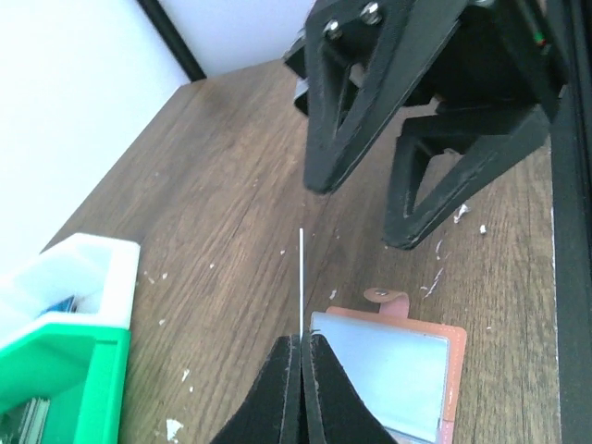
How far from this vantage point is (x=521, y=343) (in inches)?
8.89

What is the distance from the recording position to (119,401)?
0.969 feet

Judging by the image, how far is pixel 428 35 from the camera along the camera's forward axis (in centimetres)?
11.2

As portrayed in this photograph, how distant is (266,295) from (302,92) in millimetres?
191

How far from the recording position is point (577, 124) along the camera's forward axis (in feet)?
1.030

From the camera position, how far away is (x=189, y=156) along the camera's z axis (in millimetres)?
586

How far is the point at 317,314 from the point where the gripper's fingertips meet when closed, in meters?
0.200

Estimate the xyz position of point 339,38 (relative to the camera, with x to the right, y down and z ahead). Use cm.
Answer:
(1.5, -7.4, 14.2)

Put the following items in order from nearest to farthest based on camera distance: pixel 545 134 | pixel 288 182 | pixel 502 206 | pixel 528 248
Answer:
pixel 545 134 < pixel 528 248 < pixel 502 206 < pixel 288 182

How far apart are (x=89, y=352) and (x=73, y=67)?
0.542m

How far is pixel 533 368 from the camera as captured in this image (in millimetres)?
215

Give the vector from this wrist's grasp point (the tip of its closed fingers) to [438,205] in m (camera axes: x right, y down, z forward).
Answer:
(0.058, -0.043, 0.057)

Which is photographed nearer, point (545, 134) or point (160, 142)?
point (545, 134)

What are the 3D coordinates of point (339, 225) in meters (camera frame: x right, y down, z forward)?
(0.038, 0.000, 0.355)

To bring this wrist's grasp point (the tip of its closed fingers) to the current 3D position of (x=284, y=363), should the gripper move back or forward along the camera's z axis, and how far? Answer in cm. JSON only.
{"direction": "back", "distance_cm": 2.1}

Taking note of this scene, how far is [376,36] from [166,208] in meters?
0.439

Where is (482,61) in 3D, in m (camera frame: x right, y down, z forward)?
(0.070, -0.063, 0.138)

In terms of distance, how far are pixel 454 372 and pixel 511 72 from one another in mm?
173

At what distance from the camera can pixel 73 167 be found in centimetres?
64.2

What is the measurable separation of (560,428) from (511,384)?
2.9 cm

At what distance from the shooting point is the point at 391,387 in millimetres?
233

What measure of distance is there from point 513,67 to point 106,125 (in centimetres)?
73.1

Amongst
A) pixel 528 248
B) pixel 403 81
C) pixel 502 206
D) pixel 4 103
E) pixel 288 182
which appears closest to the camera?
pixel 403 81

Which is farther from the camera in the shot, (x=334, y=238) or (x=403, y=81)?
(x=334, y=238)

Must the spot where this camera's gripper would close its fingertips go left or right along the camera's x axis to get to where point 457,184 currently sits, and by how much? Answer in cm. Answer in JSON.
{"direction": "right", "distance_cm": 6.5}

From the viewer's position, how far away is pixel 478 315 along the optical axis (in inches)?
9.72

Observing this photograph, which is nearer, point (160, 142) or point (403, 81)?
point (403, 81)
